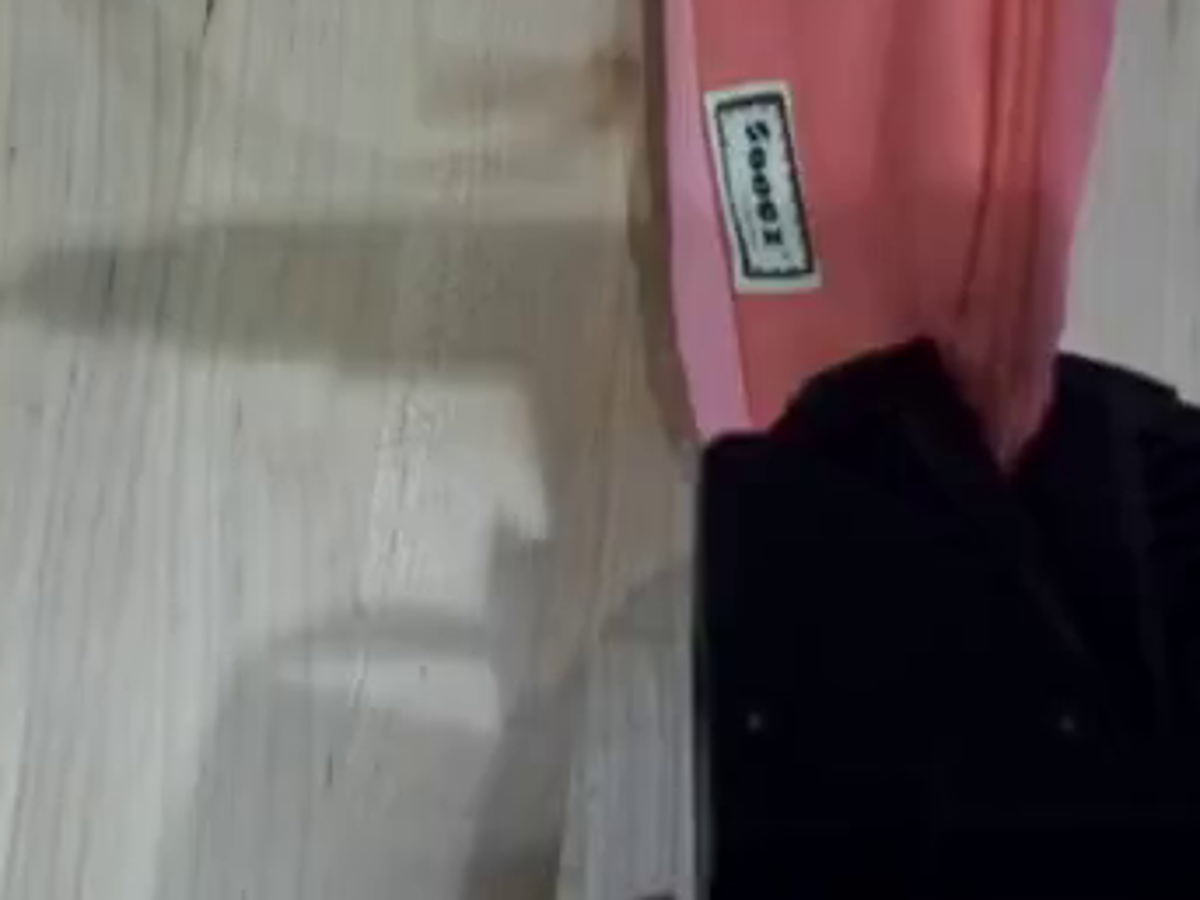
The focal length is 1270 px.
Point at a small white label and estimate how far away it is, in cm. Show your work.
Location: (746, 113)
Edges: (745, 90), (779, 291)
Apparent size = √((779 − 745)² + (291 − 90)²) = 204 px
Actual size ≈ 3.4 cm
Distance = focal length × actual size ÷ apparent size = 1270 × 3.4 ÷ 204 = 21.2 cm
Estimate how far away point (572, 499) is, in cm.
26.6
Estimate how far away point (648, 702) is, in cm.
26.4
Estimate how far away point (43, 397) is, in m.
0.254
